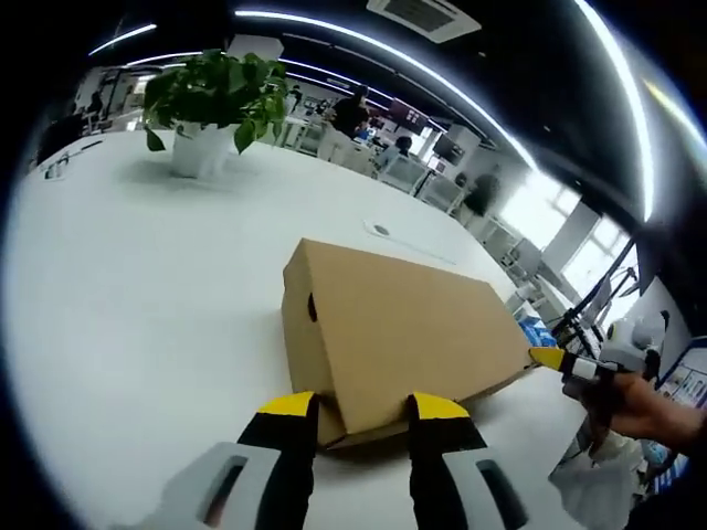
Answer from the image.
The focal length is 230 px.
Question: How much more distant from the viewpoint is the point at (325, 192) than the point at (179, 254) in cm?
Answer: 35.8 cm

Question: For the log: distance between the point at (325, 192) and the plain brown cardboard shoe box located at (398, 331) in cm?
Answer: 52.7 cm

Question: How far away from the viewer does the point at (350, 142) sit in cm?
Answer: 233.5 cm

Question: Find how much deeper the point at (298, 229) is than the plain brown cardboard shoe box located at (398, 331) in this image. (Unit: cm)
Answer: 23.4 cm

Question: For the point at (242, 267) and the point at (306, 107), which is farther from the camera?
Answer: the point at (306, 107)

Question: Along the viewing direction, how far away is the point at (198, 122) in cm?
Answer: 26.1 cm

